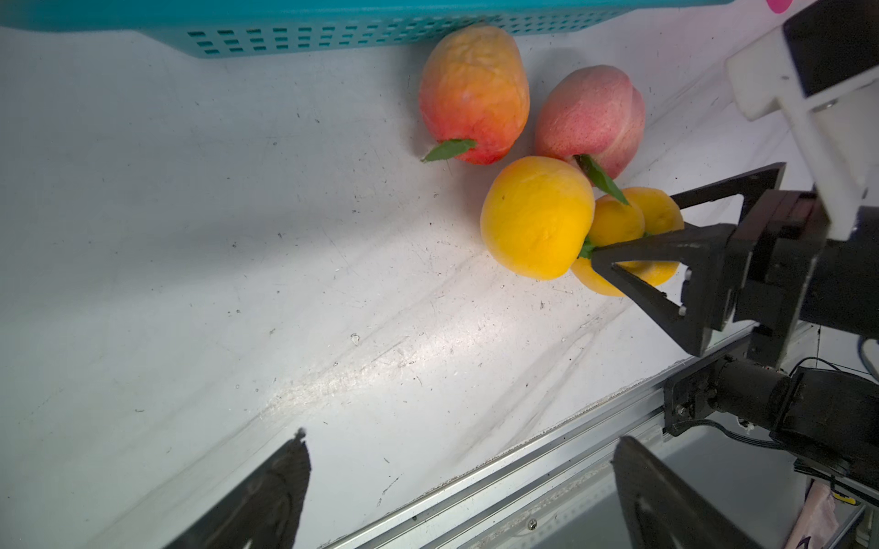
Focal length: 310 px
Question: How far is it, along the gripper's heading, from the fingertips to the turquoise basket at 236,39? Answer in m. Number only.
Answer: 0.111

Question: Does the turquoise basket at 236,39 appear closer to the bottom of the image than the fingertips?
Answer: no

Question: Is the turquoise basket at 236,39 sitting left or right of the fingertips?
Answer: left

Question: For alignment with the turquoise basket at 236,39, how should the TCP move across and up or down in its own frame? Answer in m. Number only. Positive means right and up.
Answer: [-0.100, 0.115]

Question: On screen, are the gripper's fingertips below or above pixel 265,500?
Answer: above

